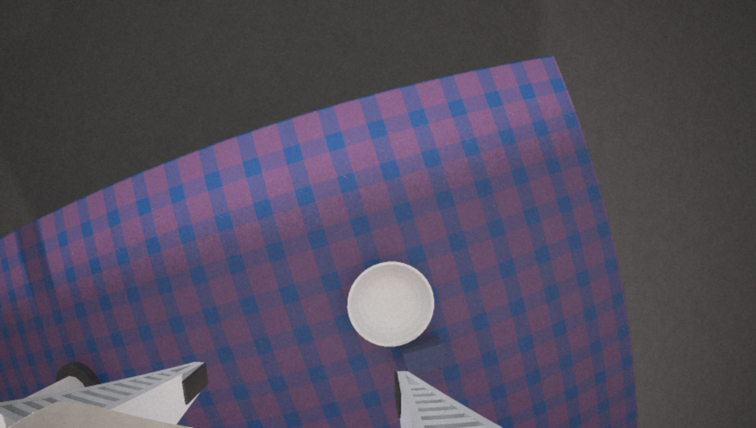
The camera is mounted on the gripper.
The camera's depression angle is 86 degrees.
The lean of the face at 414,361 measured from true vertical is 90 degrees.
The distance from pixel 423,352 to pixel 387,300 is 8cm.
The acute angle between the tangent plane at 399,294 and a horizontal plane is 0 degrees.
